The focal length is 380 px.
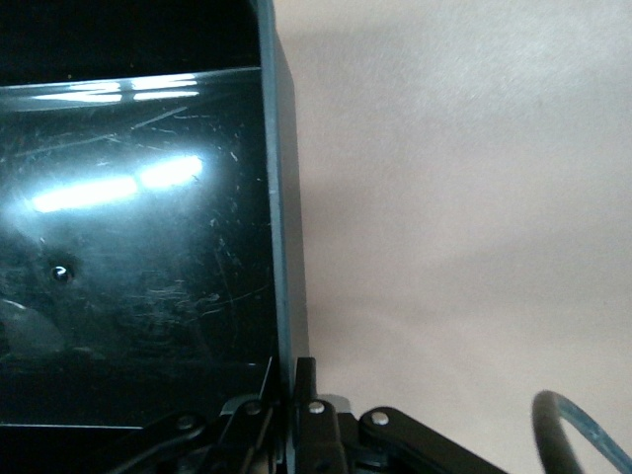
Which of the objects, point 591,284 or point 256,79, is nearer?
point 256,79

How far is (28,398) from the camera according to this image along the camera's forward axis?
250mm

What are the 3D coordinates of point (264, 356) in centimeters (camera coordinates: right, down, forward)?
(-3.4, 7.3, 23.6)

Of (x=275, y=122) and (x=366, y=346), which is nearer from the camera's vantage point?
(x=275, y=122)

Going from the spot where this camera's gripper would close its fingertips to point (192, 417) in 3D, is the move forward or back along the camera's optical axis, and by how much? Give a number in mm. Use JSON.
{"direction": "back", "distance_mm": 52}

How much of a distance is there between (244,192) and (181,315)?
3.50 inches

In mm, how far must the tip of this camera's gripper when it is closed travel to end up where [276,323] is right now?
70

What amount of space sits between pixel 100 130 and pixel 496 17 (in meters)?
0.225

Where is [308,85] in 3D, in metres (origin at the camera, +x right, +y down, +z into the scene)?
(-0.006, -0.085, 0.211)

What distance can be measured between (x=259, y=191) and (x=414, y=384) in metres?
0.159

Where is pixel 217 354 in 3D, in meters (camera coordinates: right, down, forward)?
(-0.063, 0.072, 0.239)

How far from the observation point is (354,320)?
0.791 feet

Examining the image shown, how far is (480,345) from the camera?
0.239 metres

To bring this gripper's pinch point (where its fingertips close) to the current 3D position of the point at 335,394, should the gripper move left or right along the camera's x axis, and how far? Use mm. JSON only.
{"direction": "right", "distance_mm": 22}

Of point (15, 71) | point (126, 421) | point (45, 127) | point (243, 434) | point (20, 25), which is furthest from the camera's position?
point (126, 421)

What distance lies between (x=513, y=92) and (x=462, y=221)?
2.93 inches

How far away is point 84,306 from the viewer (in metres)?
0.241

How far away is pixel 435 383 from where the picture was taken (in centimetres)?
24.8

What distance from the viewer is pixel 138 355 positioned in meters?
0.244

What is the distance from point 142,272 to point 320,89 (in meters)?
0.152

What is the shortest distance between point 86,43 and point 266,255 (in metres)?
0.131

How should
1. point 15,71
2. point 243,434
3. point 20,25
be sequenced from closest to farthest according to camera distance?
point 243,434 → point 20,25 → point 15,71

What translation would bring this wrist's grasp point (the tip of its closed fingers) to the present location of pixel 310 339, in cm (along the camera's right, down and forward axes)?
(0.6, 0.5, 8.1)

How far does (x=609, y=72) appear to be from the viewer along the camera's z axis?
0.197 metres

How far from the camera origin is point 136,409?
0.800ft

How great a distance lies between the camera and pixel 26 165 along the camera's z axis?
0.225 metres

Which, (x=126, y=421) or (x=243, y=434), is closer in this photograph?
(x=243, y=434)
